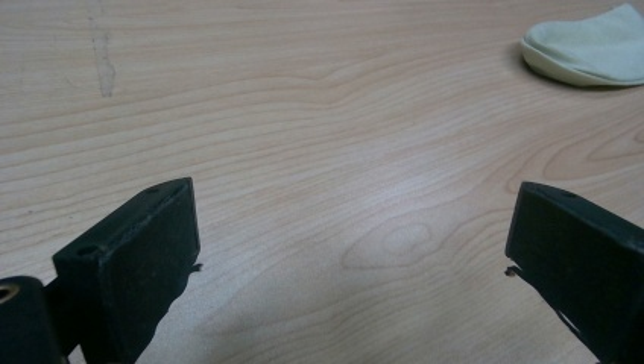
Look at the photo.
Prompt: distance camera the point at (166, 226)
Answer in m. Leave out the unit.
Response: 0.075

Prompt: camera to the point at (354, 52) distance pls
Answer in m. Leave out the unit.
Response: 0.238

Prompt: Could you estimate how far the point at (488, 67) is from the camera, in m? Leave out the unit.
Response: 0.244

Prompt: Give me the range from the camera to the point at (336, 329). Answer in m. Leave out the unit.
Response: 0.116

